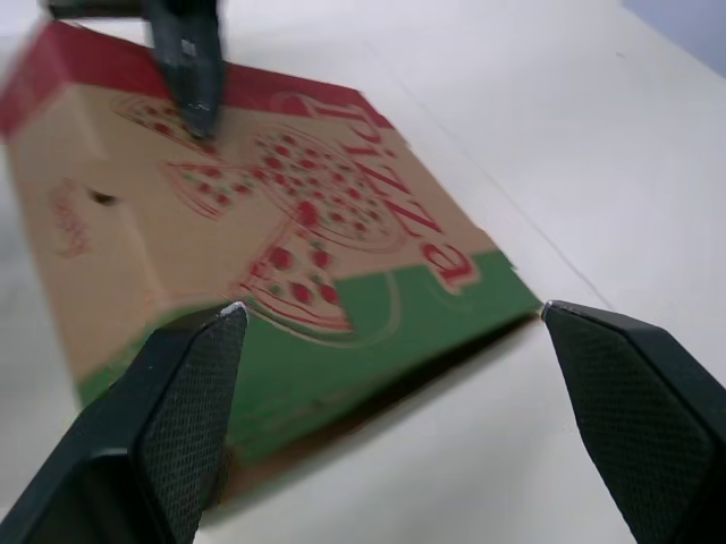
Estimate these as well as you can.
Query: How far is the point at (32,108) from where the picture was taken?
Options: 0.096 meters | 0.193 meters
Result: 0.193 meters
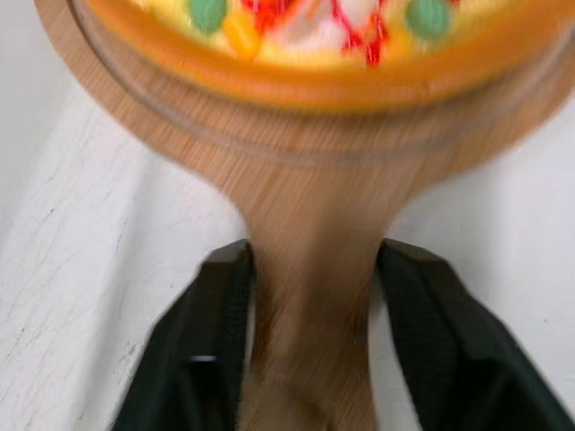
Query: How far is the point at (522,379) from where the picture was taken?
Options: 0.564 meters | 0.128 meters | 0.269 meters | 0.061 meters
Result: 0.061 meters
